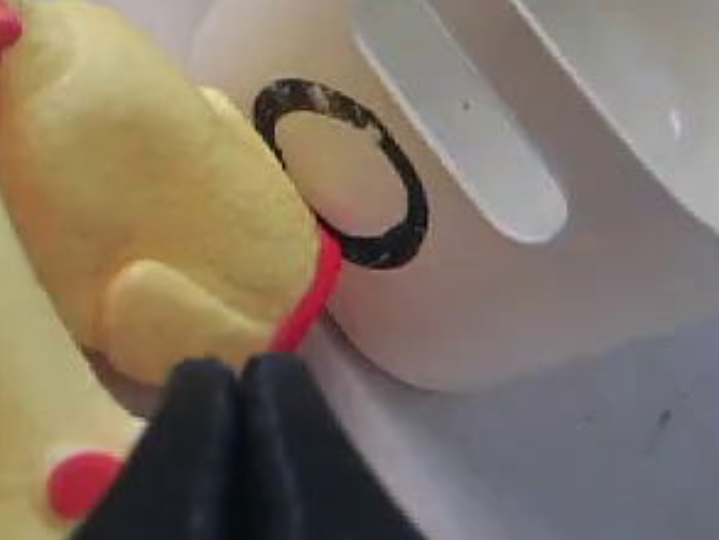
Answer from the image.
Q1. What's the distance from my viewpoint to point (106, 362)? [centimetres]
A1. Roughly 34.3 cm from the viewpoint.

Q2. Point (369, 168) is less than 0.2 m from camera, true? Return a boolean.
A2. false

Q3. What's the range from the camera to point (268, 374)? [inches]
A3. I'd estimate 4.4 in.

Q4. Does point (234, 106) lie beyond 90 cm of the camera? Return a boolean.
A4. false

